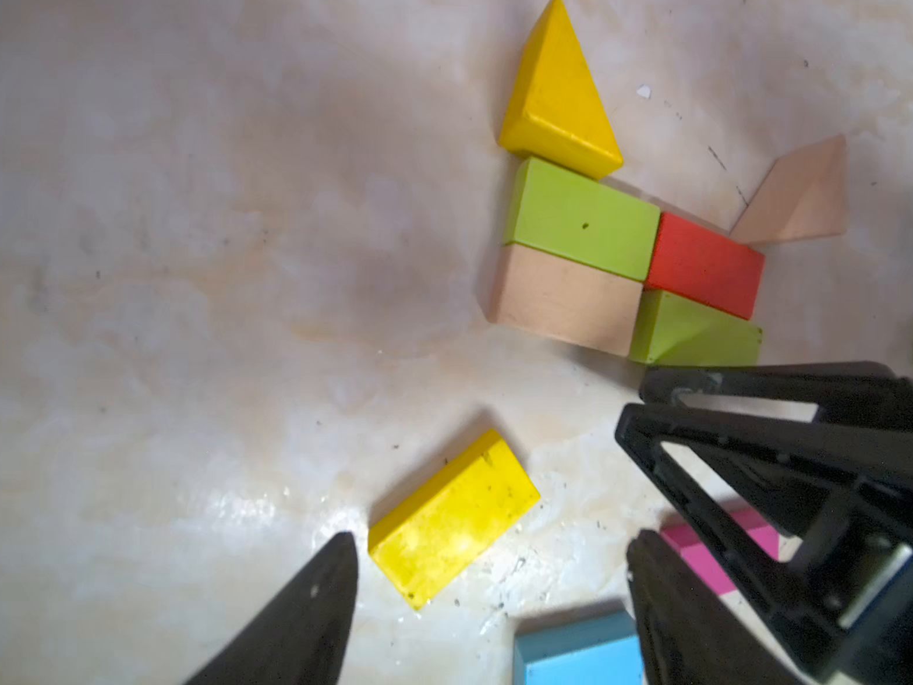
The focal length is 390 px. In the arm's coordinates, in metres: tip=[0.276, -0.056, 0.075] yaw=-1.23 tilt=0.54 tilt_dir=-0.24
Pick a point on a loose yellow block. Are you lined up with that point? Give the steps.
Loose yellow block: at (455, 518)
Spot straight below the gripper: (448, 471)
Gap right in the image ~ 0.002 m
Gap up in the image ~ -0.016 m
Image right, in the arm's axes = (cos(yaw), sin(yaw)) = (cos(-1.23), sin(-1.23)) = (0.334, -0.942)
Image up, in the arm's axes = (-sin(yaw), cos(yaw)) = (0.942, 0.334)
Move = gap right * image right + gap up * image up = 0.002 * (0.334, -0.942) + (-0.016) * (0.942, 0.334) = (-0.014, -0.007) m
New position = tip + move = (0.276, -0.056) + (-0.014, -0.007) = (0.262, -0.063) m
Distance to move = sqrt((-0.014)**2 + (-0.007)**2) = 0.016 m
Lined up (within 0.02 m)? 0.016 < 0.02, so yes
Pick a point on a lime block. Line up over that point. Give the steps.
Lime block: at (584, 228)
Spot straight below the gripper: (448, 471)
Gap right in the image ~ 0.053 m
Gap up in the image ~ 0.086 m
Image right, in the arm's axes = (cos(yaw), sin(yaw)) = (cos(-1.23), sin(-1.23)) = (0.334, -0.942)
Image up, in the arm's axes = (-sin(yaw), cos(yaw)) = (0.942, 0.334)
Move = gap right * image right + gap up * image up = 0.053 * (0.334, -0.942) + 0.086 * (0.942, 0.334) = (0.099, -0.021) m
New position = tip + move = (0.276, -0.056) + (0.099, -0.021) = (0.375, -0.077) m
Distance to move = sqrt(0.099**2 + (-0.021)**2) = 0.101 m
Already lined up (within 0.02 m)? 0.101 >= 0.02, so no
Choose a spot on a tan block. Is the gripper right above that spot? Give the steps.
Tan block: at (563, 304)
Spot straight below the gripper: (448, 471)
Gap right in the image ~ 0.045 m
Gap up in the image ~ 0.058 m
Image right, in the arm's axes = (cos(yaw), sin(yaw)) = (cos(-1.23), sin(-1.23)) = (0.334, -0.942)
Image up, in the arm's axes = (-sin(yaw), cos(yaw)) = (0.942, 0.334)
Move = gap right * image right + gap up * image up = 0.045 * (0.334, -0.942) + 0.058 * (0.942, 0.334) = (0.070, -0.023) m
New position = tip + move = (0.276, -0.056) + (0.070, -0.023) = (0.346, -0.079) m
Distance to move = sqrt(0.070**2 + (-0.023)**2) = 0.074 m
Lined up (within 0.02 m)? 0.074 >= 0.02, so no
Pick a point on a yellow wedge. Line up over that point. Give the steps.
Yellow wedge: at (558, 102)
Spot straight below the gripper: (448, 471)
Gap right in the image ~ 0.033 m
Gap up in the image ~ 0.121 m
Image right, in the arm's axes = (cos(yaw), sin(yaw)) = (cos(-1.23), sin(-1.23)) = (0.334, -0.942)
Image up, in the arm's axes = (-sin(yaw), cos(yaw)) = (0.942, 0.334)
Move = gap right * image right + gap up * image up = 0.033 * (0.334, -0.942) + 0.121 * (0.942, 0.334) = (0.125, 0.009) m
New position = tip + move = (0.276, -0.056) + (0.125, 0.009) = (0.401, -0.047) m
Distance to move = sqrt(0.125**2 + 0.009**2) = 0.125 m
Already lined up (within 0.02 m)? 0.125 >= 0.02, so no
